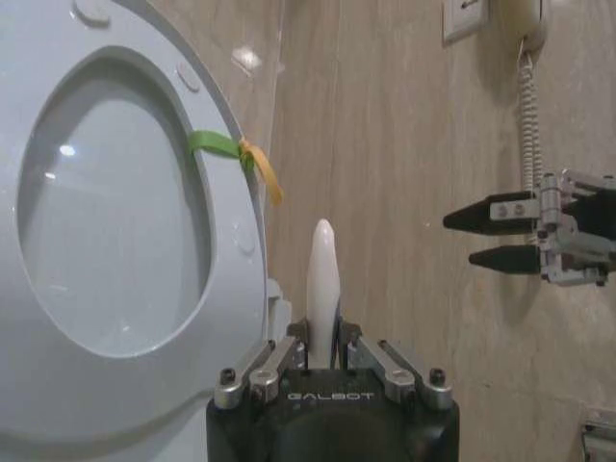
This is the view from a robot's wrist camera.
Q: Looking at this photo, would you say the spot at pixel (450, 102) is nearer to the camera than the spot at pixel (327, 265)?
A: no
Q: What depth does the camera see the spot at pixel (405, 371) at? A rough figure will do.
A: It's about 135 millimeters away.
Q: Based on this photo, what's the distance between the toilet brush located at (323, 277) and the spot at pixel (405, 371)? A rough figure will do.
A: 79 millimeters
Q: The toilet brush located at (323, 277) is less than 95 millimeters from camera, true?
A: no
Q: The spot at pixel (54, 170) or the spot at pixel (498, 215): which one is farther away from the camera?
A: The spot at pixel (54, 170), by depth.
Q: How far is the spot at pixel (533, 138) from me, looking through this camera? A rough figure will do.
A: Around 558 millimeters.
Q: The spot at pixel (323, 329) to the spot at pixel (450, 102), how far? A rough figure will do.
A: About 624 millimeters.
